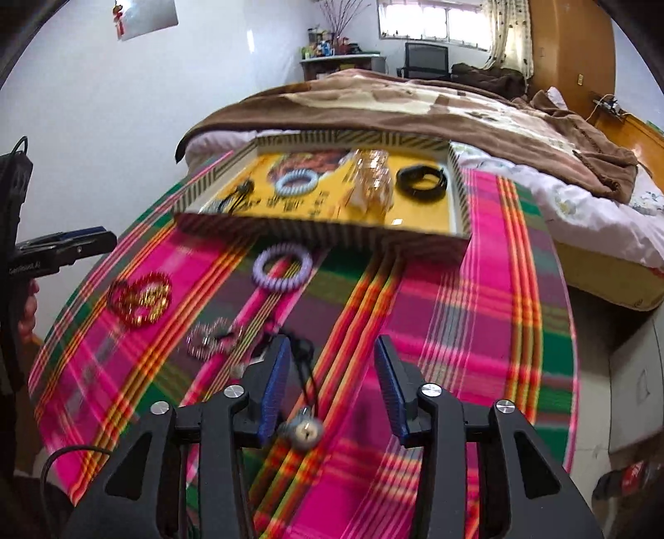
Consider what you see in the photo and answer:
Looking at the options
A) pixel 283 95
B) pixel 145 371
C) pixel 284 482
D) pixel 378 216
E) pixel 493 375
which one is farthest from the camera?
pixel 283 95

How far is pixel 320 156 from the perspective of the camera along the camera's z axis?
0.361m

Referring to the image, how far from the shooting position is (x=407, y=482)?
0.339 ft

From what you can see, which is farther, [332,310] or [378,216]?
[378,216]

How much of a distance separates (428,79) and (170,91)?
2173 millimetres

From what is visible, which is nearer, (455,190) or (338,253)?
(338,253)

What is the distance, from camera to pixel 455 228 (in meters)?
0.228

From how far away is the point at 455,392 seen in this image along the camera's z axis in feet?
0.441

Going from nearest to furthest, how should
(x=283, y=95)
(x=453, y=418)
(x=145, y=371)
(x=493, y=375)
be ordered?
(x=453, y=418), (x=493, y=375), (x=145, y=371), (x=283, y=95)

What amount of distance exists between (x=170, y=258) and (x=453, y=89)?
6.059 feet

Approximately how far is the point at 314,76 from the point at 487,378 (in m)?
2.805

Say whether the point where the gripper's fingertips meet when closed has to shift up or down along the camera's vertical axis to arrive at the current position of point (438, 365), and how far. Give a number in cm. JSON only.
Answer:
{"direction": "down", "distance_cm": 2.0}

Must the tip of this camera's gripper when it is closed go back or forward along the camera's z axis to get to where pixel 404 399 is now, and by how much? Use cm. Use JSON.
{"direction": "back", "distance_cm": 5.6}

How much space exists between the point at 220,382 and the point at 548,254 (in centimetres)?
32.3

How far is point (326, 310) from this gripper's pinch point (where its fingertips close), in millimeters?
59

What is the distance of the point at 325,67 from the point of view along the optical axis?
1915mm

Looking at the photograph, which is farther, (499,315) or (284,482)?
(499,315)

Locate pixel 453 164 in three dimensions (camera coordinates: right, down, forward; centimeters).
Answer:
(15.6, -14.4, 27.3)

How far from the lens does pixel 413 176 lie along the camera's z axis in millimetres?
279

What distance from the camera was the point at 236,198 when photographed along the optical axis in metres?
0.306

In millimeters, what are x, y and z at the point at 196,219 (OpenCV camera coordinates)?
(-149, -65, 251)

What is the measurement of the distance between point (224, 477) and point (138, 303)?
23.9 cm

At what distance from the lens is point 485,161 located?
0.428m

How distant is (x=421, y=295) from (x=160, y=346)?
0.219 metres

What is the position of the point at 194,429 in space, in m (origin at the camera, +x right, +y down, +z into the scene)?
(-0.043, 0.048, 0.062)

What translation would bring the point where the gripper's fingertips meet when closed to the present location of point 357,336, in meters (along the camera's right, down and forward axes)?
(0.018, 0.003, 0.041)

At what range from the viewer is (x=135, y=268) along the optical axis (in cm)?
24.9
